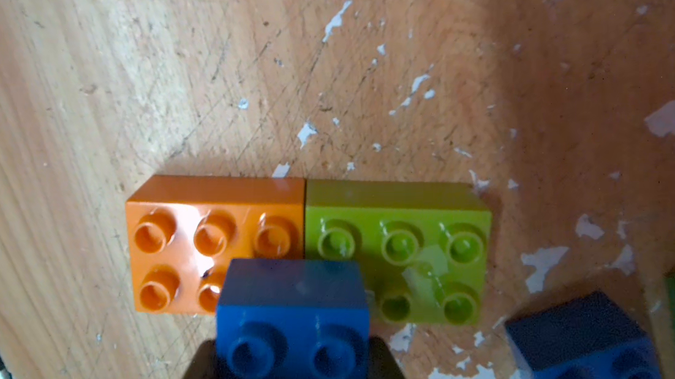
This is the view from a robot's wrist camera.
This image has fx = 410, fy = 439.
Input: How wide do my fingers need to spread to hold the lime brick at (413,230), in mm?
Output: 47
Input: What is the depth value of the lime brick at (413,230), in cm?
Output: 10.8
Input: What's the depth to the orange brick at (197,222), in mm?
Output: 111
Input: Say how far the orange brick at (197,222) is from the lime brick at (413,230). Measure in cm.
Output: 5.8
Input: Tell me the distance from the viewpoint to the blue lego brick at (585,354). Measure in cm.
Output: 11.2
